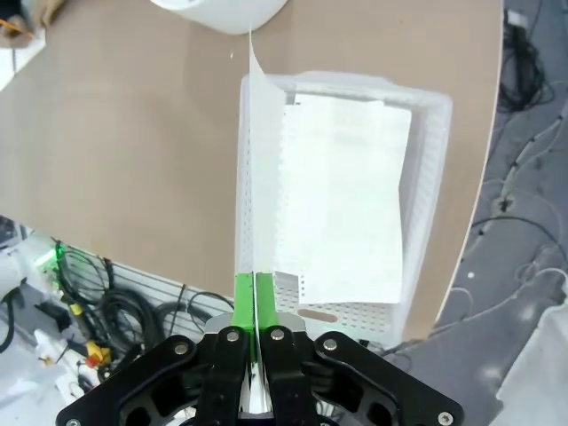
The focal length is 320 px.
direct distance the white basket located at <426, 177>–the spot at <135, 321>:
79.5 cm
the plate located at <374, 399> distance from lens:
not in view
